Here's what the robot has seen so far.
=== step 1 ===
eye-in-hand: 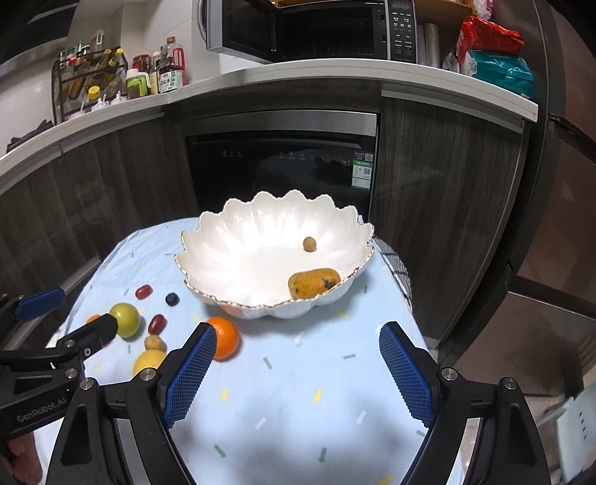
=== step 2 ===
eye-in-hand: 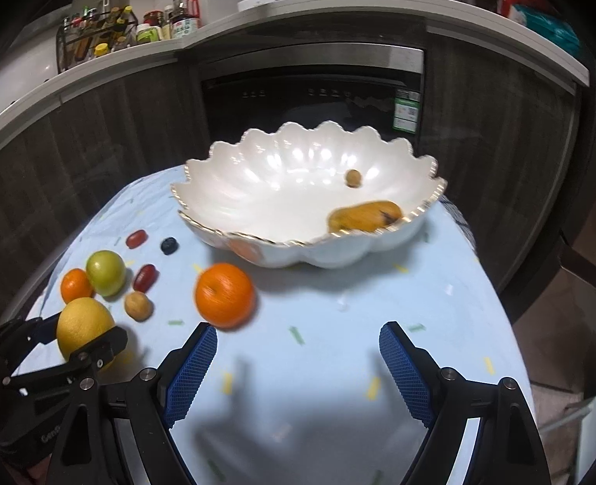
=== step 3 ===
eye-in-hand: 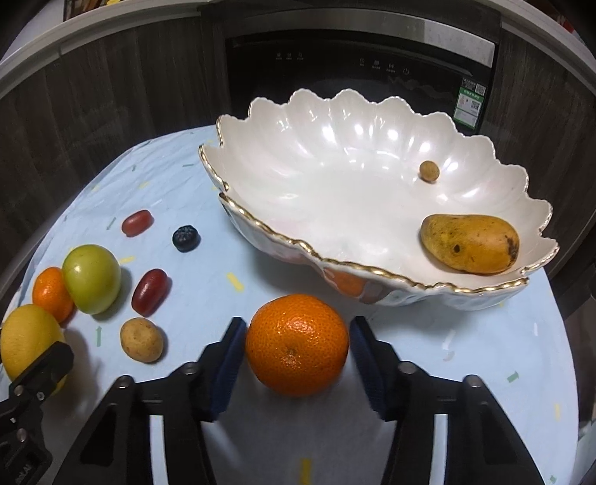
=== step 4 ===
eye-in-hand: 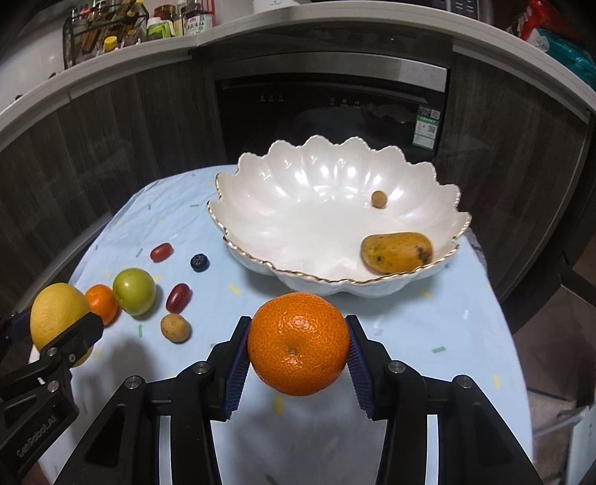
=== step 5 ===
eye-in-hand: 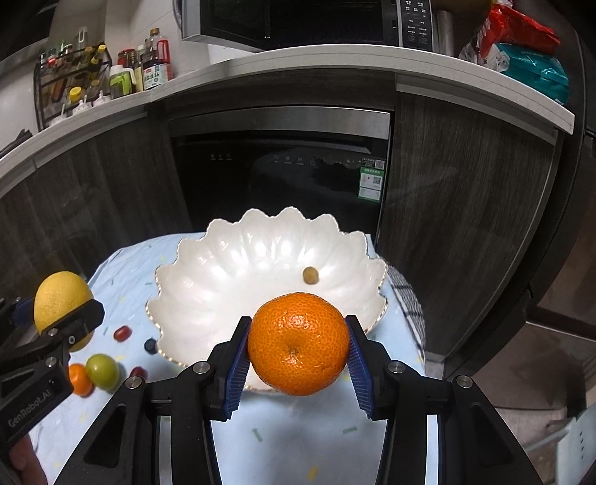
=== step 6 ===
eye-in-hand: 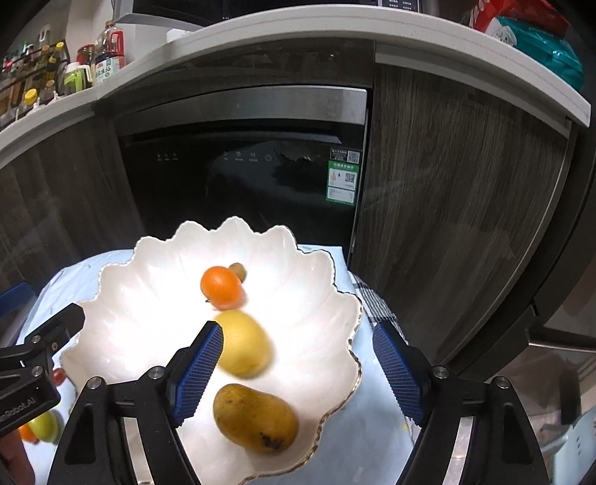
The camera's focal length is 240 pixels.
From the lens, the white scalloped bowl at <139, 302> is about 23.1 centimeters away.
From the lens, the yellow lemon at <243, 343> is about 16.5 centimeters away.
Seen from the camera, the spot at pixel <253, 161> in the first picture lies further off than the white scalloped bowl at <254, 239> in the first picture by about 18.1 centimeters.
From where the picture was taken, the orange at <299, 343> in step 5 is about 8.7 centimeters away.
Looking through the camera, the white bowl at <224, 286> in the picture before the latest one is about 33.3 centimeters away.
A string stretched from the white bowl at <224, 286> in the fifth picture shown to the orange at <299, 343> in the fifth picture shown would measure 26.9 centimeters.
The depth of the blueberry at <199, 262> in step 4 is 24.5 centimeters.
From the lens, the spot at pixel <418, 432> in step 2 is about 9.8 centimeters away.
